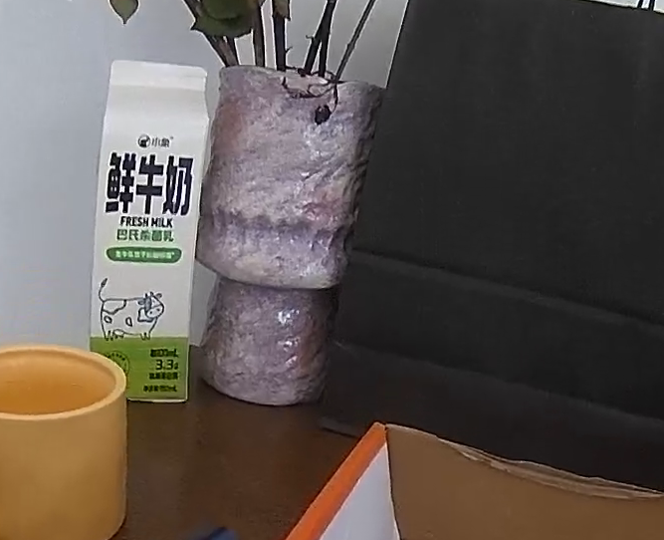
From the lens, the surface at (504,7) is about 0.464 m away.
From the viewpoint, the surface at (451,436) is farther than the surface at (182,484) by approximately 0.081 m.
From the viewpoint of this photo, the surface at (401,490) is 0.366 m away.
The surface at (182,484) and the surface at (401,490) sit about 0.136 m from each other.
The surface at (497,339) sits 0.484 m from the camera.
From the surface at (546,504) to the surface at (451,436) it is 0.160 m.
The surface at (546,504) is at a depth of 0.343 m.
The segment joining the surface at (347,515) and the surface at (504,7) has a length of 0.339 m.
